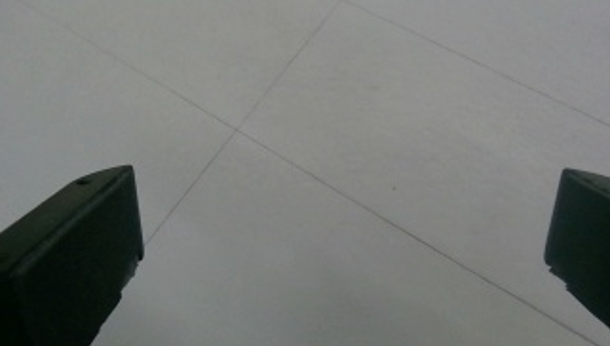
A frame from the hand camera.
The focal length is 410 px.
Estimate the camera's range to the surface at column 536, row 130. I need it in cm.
About 18.7 cm
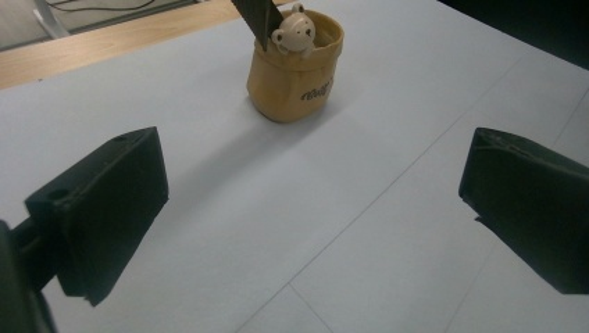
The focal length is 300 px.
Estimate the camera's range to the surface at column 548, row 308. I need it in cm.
About 21.7 cm
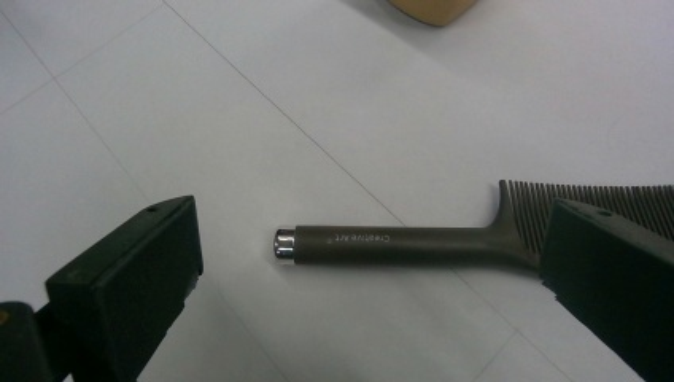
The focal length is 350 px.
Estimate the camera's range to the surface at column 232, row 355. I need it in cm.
About 16.5 cm
